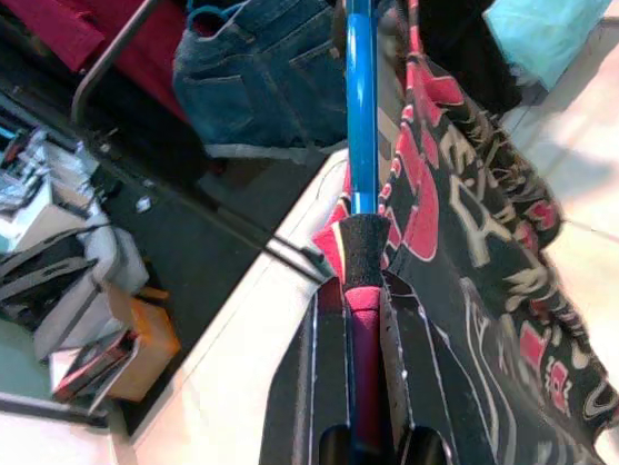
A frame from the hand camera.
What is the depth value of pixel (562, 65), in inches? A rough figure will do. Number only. 42
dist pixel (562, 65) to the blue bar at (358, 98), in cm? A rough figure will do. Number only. 119
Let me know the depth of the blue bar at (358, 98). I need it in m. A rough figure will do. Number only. 0.12
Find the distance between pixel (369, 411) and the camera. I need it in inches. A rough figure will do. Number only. 3
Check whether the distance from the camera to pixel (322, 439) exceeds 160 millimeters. No.
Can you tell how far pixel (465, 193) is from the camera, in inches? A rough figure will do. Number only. 9
